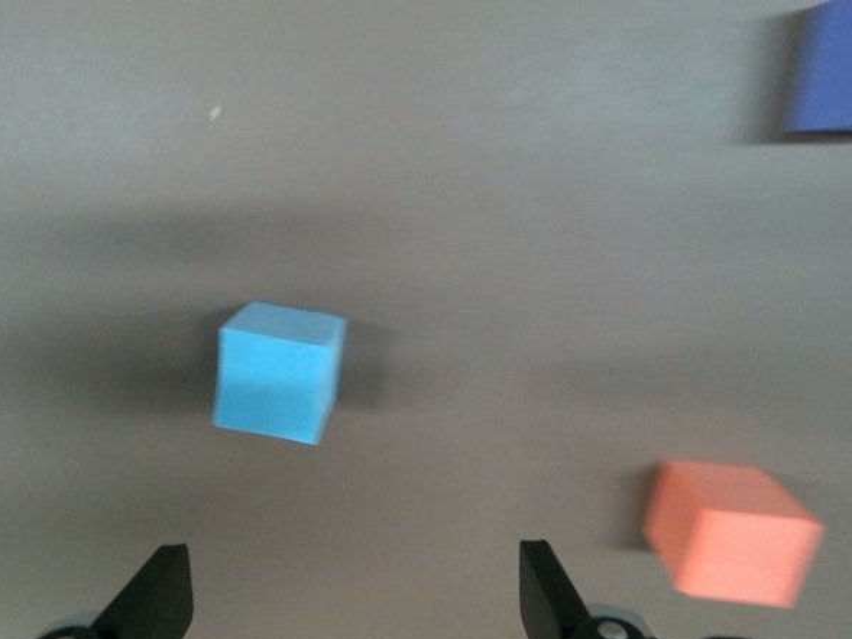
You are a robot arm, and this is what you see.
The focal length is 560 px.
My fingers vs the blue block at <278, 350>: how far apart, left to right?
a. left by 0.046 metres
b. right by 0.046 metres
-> a
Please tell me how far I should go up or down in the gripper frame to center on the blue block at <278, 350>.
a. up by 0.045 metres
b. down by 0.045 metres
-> a
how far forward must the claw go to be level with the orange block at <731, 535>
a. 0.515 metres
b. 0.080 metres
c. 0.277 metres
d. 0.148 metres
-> d
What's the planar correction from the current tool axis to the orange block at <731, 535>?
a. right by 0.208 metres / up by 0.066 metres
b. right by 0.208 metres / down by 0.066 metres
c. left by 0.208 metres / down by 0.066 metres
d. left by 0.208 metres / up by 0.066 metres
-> b
